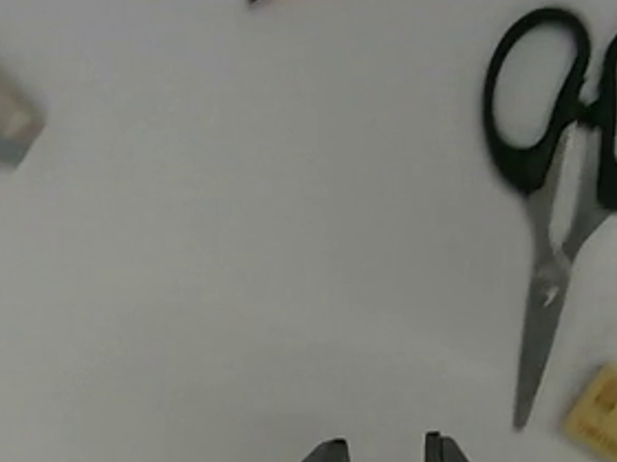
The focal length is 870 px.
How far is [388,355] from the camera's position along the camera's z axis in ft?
0.825

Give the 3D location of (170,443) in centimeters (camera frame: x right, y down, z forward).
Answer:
(-4.3, 6.6, 27.1)

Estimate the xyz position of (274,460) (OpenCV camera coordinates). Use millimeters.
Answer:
(-10, 69, 260)

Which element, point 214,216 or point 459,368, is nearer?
point 459,368

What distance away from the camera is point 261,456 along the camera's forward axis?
261 millimetres

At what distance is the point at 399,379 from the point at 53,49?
152mm

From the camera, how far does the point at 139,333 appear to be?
0.911 ft

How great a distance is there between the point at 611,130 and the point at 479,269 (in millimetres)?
52

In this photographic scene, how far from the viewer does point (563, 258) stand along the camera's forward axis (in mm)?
238

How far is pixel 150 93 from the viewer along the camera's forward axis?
0.931ft

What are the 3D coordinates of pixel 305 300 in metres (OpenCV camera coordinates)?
(-0.001, 0.021, 0.261)

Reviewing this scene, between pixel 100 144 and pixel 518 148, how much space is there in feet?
0.430

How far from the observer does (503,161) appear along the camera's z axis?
24.4cm

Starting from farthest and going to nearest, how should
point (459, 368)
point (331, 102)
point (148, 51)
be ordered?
point (148, 51) → point (331, 102) → point (459, 368)

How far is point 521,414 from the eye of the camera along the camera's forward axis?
0.237 metres

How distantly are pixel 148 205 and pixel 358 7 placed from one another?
0.087 metres

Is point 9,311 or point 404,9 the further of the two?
point 9,311

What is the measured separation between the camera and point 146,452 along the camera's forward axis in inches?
10.75

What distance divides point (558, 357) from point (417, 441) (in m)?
0.047

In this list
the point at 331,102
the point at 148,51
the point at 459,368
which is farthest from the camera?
the point at 148,51

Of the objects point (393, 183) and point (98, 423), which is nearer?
point (393, 183)

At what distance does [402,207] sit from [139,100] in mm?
90

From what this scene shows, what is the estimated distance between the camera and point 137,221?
0.923 feet
